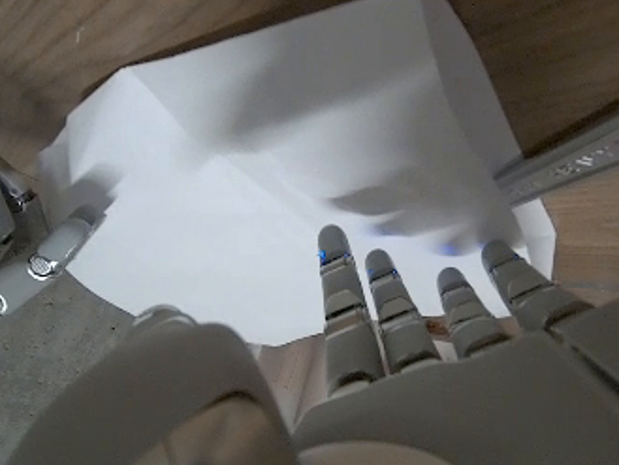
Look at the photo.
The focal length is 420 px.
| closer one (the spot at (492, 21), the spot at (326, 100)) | The spot at (492, 21) |
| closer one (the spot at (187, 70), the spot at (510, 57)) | The spot at (510, 57) |
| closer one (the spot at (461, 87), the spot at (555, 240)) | The spot at (461, 87) |
